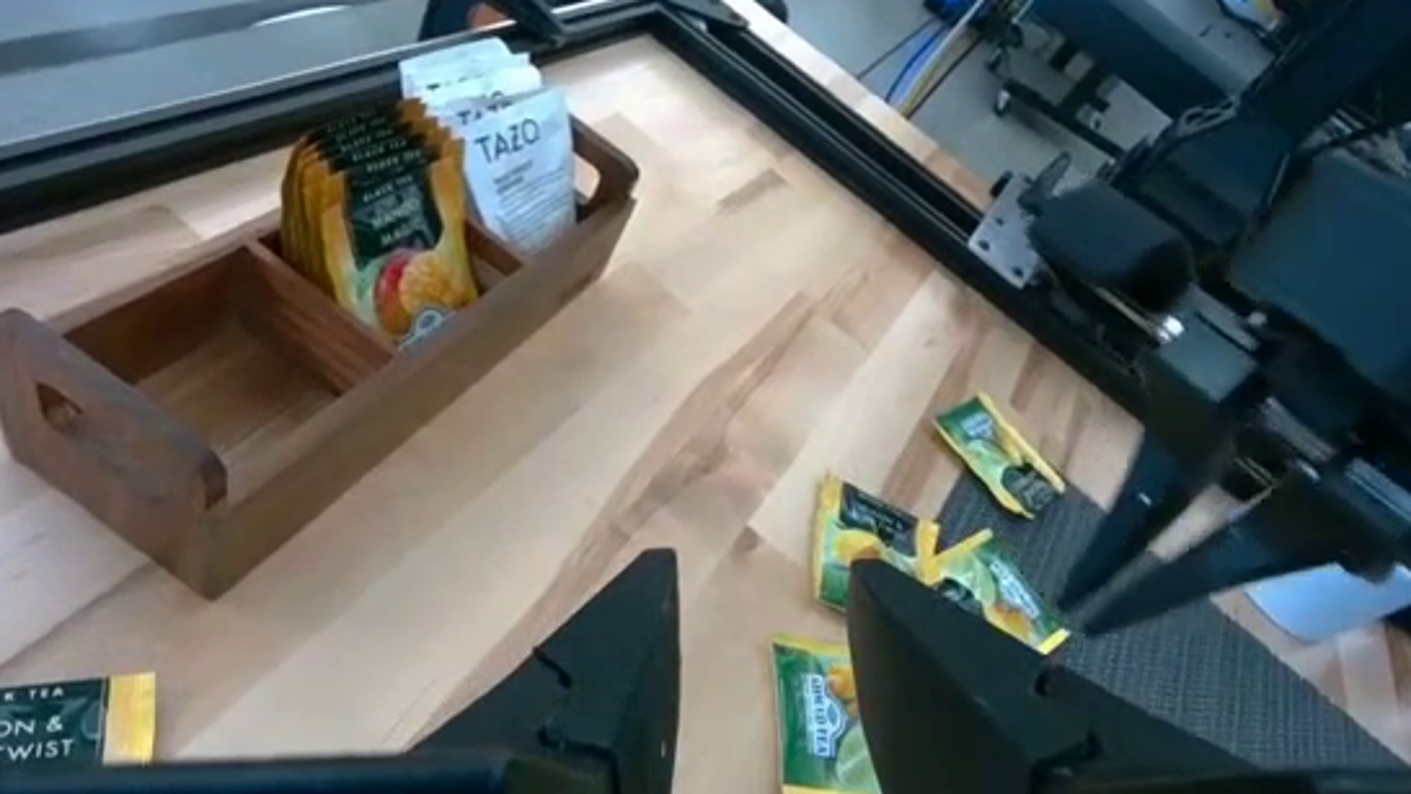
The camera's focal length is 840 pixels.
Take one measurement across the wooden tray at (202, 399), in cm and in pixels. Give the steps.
True size: about 21.2 cm
Opposite edges: (42, 476), (569, 299)
Size in the image = sqrt((569 - 42)^2 + (476 - 299)^2) = 556 px
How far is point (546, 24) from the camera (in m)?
0.497
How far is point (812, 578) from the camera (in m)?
0.366
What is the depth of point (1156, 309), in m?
0.253
